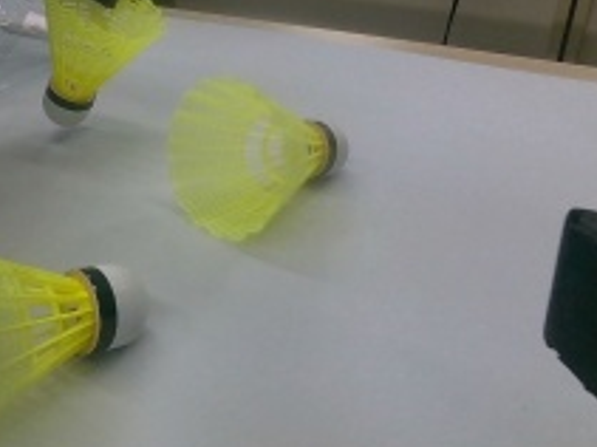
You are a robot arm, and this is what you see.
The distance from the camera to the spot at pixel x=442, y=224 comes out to 26.4 centimetres.
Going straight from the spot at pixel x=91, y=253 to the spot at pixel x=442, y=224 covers 14.3 centimetres.
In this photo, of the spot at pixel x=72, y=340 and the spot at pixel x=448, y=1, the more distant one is the spot at pixel x=448, y=1.
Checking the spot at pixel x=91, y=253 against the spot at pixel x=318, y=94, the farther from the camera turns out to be the spot at pixel x=318, y=94.
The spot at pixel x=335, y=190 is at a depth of 28.5 centimetres.
